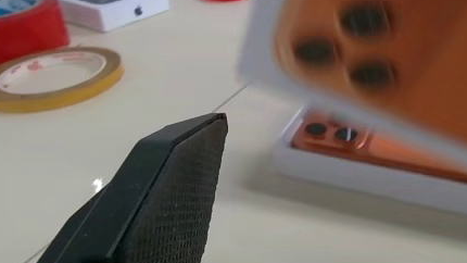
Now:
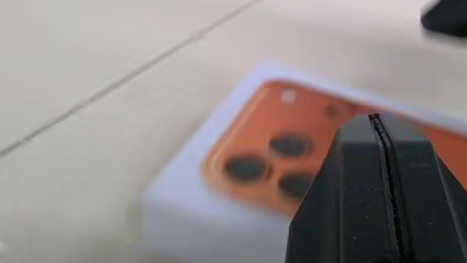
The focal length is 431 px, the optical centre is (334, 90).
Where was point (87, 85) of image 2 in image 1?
[225, 91]
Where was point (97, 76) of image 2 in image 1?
[229, 86]
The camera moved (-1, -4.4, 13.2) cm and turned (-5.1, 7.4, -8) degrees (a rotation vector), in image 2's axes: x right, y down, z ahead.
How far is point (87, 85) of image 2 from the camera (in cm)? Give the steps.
Match in image 1: (225, 91)
Lens distortion: small
With the camera's turn undone = (225, 91) rotated by (5.1, -7.4, 8) degrees = (167, 32)
Parallax in x = 167 − 87 = 80 px
Pixels from centre = 167 − 334 = -167 px
Depth = (focal length × move right − pixels from centre × move ahead) / parallax = (431 × (-1) − (-167) × 13.2) / 80 = (-431 − (-2204.4)) / 80 = 1773.4 / 80 = 22.2 cm
